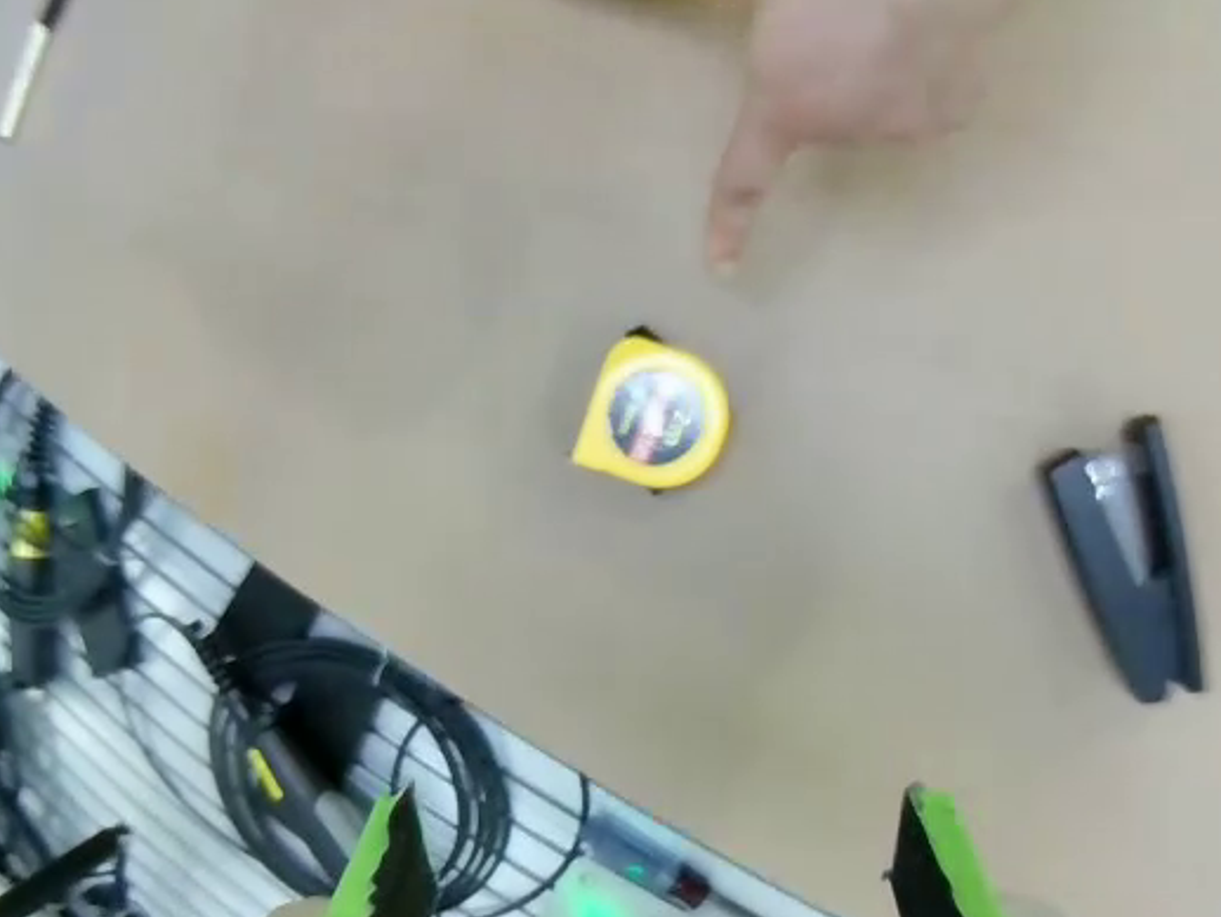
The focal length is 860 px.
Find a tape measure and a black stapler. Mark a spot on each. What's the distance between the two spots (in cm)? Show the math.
Tape measure: at (656, 427), depth ≈ 34.8 cm
Black stapler: at (1116, 498), depth ≈ 31.6 cm
Gap across the image ≈ 19.1 cm
Depth gap = 34.8 - 31.6 = 3.2 cm
Straight-line distance = sqrt(gap across the image^2 + depth gap^2) = sqrt(19.1^2 + 3.2^2) = 19.4 cm
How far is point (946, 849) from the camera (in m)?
0.11
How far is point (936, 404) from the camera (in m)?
0.35
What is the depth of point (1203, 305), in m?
0.32
